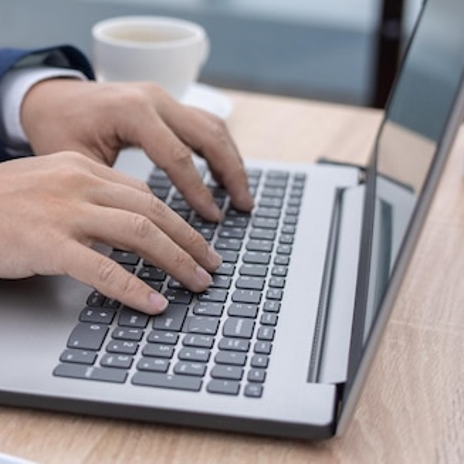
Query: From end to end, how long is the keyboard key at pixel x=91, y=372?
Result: 4.0 centimeters.
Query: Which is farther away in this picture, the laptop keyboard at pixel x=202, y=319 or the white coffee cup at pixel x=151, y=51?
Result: The white coffee cup.
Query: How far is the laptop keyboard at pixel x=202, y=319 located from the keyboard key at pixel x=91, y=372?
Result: 8.3 centimeters.
